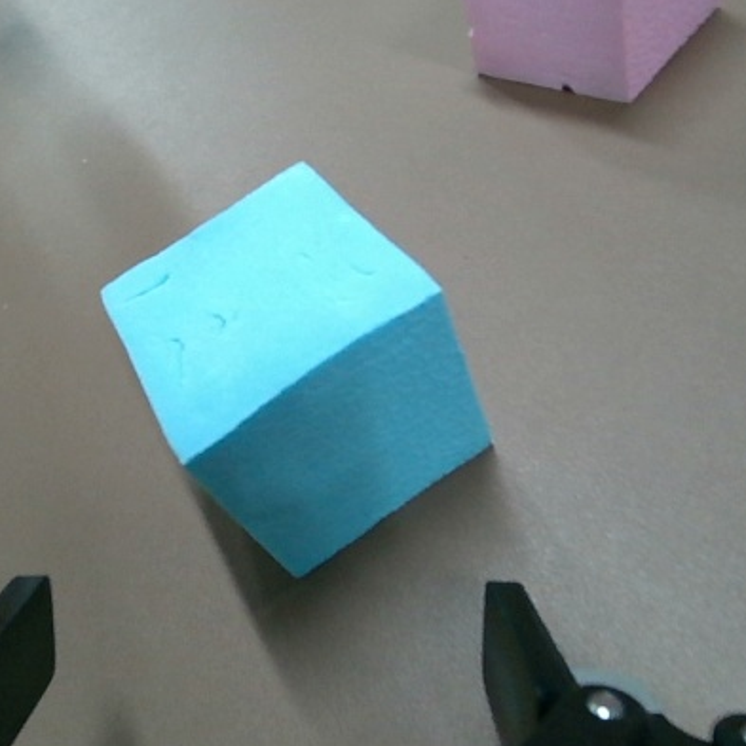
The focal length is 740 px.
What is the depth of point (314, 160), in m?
0.29
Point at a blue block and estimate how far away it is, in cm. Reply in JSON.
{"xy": [300, 363], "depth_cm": 14.3}
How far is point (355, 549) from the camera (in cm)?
18.1
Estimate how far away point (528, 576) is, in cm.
16.3
